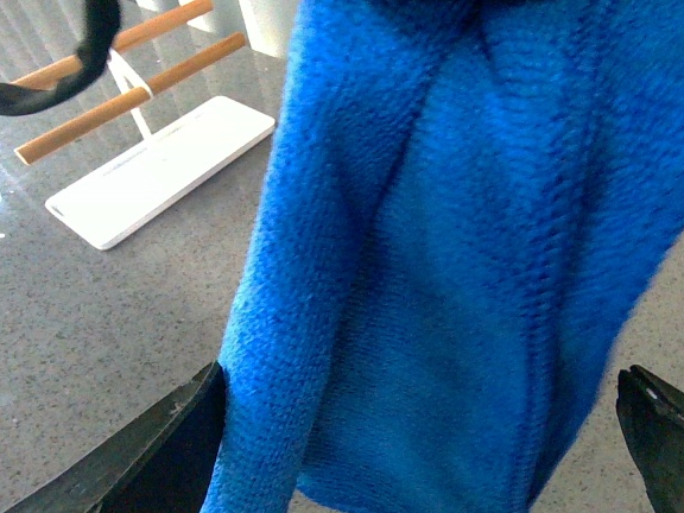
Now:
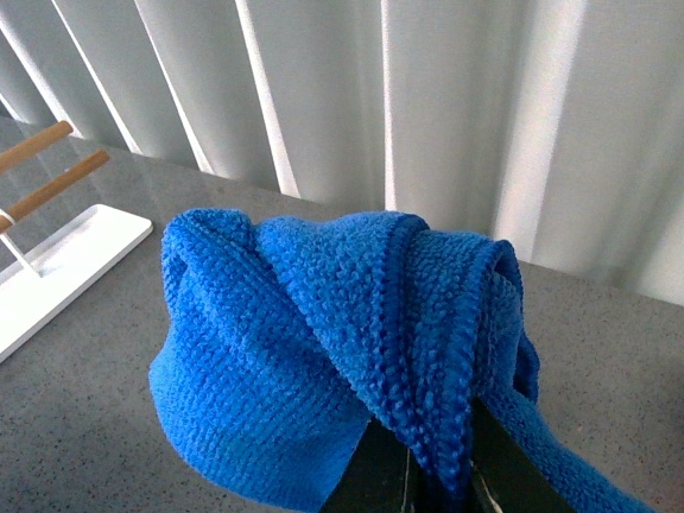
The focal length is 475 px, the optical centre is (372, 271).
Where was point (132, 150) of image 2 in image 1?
[254, 46]
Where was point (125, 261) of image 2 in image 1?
[246, 157]
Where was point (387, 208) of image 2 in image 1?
hidden
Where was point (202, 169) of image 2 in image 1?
hidden
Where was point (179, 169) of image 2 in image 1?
hidden
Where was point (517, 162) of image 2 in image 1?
out of view
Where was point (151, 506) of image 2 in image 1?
hidden
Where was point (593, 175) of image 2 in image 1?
out of view
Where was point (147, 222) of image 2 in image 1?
[271, 120]
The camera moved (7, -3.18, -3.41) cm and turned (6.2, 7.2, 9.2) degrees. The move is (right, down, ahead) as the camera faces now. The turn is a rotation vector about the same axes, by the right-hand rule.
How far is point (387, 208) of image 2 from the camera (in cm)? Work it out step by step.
Match in image 1: hidden, so can't triangulate
Depth by eye ~ 58.7 cm
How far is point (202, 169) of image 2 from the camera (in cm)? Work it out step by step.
Match in image 1: hidden, so can't triangulate
Depth by eye ~ 70.9 cm
